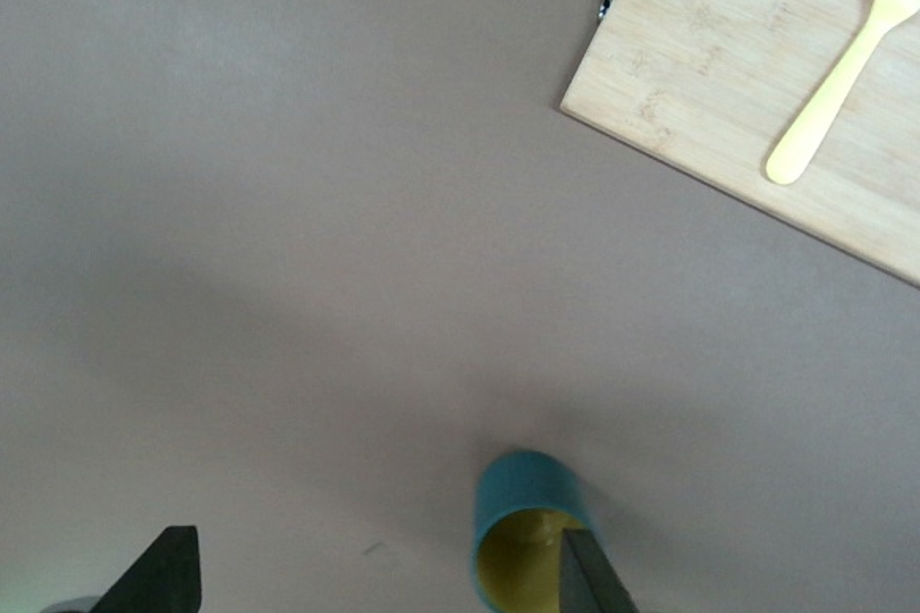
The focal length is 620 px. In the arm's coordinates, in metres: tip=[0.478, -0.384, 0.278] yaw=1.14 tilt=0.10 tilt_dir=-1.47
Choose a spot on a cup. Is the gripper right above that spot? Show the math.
Cup: at (528, 491)
Spot straight below the gripper: (439, 361)
Error right in the image ≈ 0.059 m
Error up in the image ≈ -0.074 m
Image right, in the arm's axes = (cos(yaw), sin(yaw)) = (cos(1.14), sin(1.14)) = (0.418, 0.909)
Image up, in the arm's axes = (-sin(yaw), cos(yaw)) = (-0.909, 0.418)
Move = error right · image right + error up · image up = 0.059 · (0.418, 0.909) + (-0.074) · (-0.909, 0.418) = (0.092, 0.023) m
Goal = tip + move = (0.478, -0.384) + (0.092, 0.023) = (0.570, -0.361) m
Distance to move = √(0.092² + 0.023²) = 0.095 m
Lined up (within 0.02 m)? 0.095 ≥ 0.02, so no
